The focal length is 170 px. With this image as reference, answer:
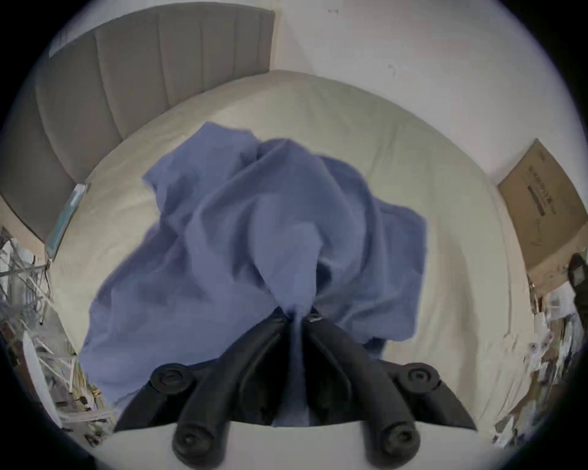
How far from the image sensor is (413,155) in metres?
0.303

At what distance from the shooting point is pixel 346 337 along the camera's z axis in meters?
0.071

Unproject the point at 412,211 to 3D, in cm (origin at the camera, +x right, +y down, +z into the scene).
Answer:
(17.0, -3.5, 21.2)

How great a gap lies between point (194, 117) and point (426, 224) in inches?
18.23

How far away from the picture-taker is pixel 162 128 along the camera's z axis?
24.6 cm

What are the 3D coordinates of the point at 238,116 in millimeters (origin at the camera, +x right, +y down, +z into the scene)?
(-107, -231, 273)

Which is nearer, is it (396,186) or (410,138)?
(396,186)

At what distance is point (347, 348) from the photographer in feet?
0.207

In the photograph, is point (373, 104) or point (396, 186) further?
point (373, 104)

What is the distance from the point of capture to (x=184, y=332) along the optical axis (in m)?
0.119

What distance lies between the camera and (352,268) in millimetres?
165

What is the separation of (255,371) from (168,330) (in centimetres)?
12.2

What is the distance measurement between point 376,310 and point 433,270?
10.5cm

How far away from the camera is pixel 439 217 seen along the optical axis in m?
0.221

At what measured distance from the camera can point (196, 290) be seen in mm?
138

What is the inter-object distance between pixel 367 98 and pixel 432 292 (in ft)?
2.215

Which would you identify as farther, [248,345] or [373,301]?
[373,301]

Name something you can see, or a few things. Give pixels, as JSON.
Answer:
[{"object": "blue shirt", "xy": [241, 241]}]
